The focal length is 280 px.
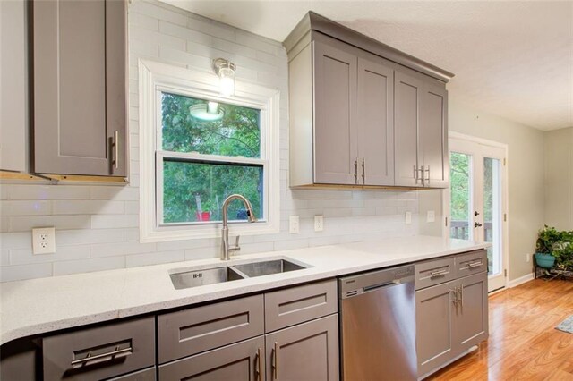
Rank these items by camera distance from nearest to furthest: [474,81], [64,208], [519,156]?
[64,208]
[474,81]
[519,156]

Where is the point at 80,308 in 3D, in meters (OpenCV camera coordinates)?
(-0.74, 0.42, 1.00)

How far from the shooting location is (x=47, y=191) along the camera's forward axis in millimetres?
1369

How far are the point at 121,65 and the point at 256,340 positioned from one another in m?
1.36

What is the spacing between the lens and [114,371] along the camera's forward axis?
1.00 meters

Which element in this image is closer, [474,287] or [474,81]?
[474,287]

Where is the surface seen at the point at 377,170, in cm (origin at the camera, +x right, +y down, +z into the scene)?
(70, -15, 213)

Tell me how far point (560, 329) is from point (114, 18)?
433 cm

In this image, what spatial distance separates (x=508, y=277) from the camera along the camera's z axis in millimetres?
4008

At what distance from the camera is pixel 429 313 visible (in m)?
1.92

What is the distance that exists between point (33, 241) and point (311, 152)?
61.6 inches

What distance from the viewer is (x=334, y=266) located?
1562 mm

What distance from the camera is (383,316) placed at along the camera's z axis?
5.44ft

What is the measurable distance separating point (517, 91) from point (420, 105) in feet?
5.35

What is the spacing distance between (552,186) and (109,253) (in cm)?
631

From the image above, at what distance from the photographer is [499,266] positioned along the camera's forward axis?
12.9ft

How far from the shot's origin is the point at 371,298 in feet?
5.29

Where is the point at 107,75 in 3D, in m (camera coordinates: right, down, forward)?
(-0.76, -0.49, 1.19)

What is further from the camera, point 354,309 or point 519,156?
point 519,156

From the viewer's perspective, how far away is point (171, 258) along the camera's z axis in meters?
1.67

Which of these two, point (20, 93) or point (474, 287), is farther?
point (474, 287)

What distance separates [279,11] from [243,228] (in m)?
1.44

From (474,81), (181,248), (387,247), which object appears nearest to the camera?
(181,248)
